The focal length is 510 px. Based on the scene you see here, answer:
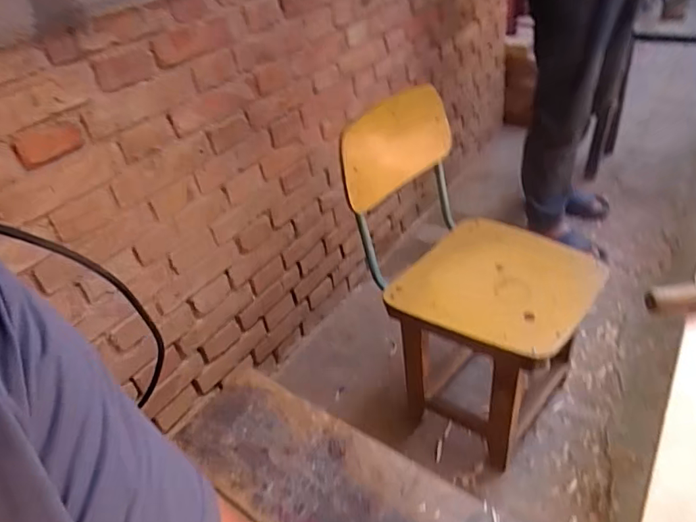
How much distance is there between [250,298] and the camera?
128.2cm

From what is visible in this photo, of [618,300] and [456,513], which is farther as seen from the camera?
[618,300]

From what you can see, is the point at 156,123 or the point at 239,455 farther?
the point at 156,123

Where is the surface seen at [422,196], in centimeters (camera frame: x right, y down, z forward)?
(28.4, -24.5, 194.0)

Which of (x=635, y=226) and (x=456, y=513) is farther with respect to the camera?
(x=635, y=226)

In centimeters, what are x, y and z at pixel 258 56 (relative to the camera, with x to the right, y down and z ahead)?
(-19.8, -45.3, 112.3)

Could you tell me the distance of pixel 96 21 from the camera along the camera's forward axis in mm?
835

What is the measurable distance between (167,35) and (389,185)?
512mm

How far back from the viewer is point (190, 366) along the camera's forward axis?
3.838ft

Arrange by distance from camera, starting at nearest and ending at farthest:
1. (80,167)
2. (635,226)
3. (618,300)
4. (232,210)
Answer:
(80,167), (232,210), (618,300), (635,226)

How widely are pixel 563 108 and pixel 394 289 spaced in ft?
2.719

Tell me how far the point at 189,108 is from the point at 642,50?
2123 millimetres

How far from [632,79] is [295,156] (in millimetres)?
1935

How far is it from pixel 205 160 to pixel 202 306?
33.3 cm

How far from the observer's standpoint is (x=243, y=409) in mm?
659

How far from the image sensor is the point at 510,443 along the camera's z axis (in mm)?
1067

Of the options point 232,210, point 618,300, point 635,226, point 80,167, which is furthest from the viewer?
point 635,226

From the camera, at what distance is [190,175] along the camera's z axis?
1.047 m

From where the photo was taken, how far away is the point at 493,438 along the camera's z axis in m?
1.060

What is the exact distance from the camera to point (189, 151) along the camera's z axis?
1.026 metres

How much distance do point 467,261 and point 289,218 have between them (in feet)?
1.615

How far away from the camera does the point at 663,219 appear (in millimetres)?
1879

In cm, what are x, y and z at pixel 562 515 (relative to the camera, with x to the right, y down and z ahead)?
(42.7, 50.9, 101.2)
